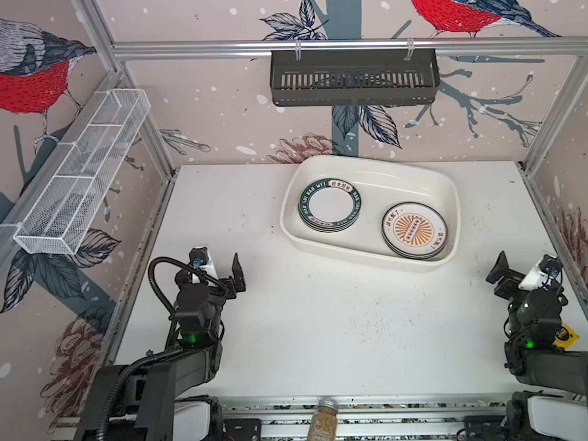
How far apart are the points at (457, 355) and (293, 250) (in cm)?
47.7
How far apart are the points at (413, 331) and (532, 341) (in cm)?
26.6
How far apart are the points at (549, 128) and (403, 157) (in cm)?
43.6
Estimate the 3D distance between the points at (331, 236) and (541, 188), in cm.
71.6
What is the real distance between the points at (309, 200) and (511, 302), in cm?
58.7
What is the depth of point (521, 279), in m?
0.784
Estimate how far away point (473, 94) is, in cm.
108.5
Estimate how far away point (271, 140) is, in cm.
120.4
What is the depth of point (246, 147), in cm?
122.1
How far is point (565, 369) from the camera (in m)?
0.565
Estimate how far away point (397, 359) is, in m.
0.853
